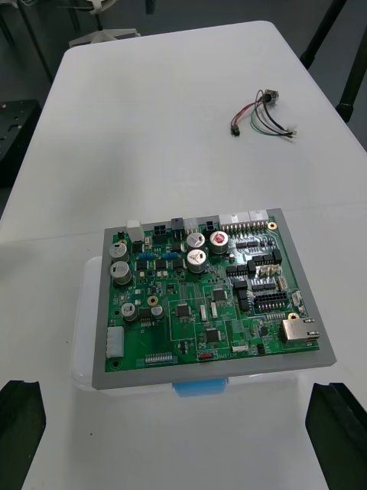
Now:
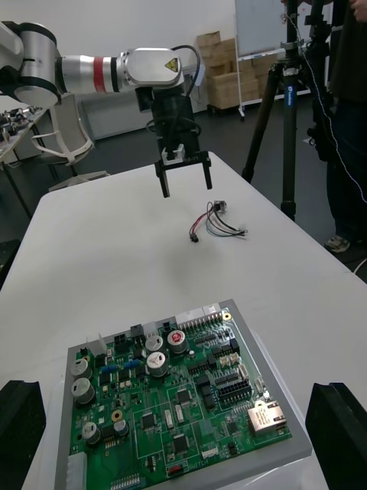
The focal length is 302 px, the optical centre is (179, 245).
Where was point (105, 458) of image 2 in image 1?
[140, 335]
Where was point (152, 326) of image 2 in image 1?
[193, 222]
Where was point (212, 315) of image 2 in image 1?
[258, 222]
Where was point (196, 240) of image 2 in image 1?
[237, 134]
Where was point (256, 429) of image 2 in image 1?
[289, 338]
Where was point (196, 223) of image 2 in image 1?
[240, 114]
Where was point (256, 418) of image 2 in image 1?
[290, 328]
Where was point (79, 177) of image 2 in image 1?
[105, 32]
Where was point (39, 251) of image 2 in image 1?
[64, 117]
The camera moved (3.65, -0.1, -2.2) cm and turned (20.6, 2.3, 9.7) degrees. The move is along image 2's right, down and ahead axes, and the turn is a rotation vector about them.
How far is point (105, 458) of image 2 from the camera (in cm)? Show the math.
In image 1: (140, 335)
Lens distortion: small
Corrected for the turn = (140, 335) rotated by (-20.6, -2.3, -9.7) degrees = (148, 483)
Disparity in x = 148 - 105 = 43 px
Pixels from centre = 148 - 179 = -31 px
Depth = (focal length * move right - pixels from centre * move ahead) / disparity = (302 * 3.65 - (-31) * (-2.2)) / 43 = (1102.3 - 68.2) / 43 = 1034.1 / 43 = 24.0 cm
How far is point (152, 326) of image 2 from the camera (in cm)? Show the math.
In image 1: (193, 222)
Lens distortion: small
Corrected for the turn = (193, 222) rotated by (-20.6, -2.3, -9.7) degrees = (186, 331)
Disparity in x = 186 - 152 = 34 px
Pixels from centre = 186 - 179 = 7 px
Depth = (focal length * move right - pixels from centre * move ahead) / disparity = (302 * 3.65 - 7 * (-2.2)) / 34 = (1102.3 - (-15.4)) / 34 = 1117.7 / 34 = 32.9 cm
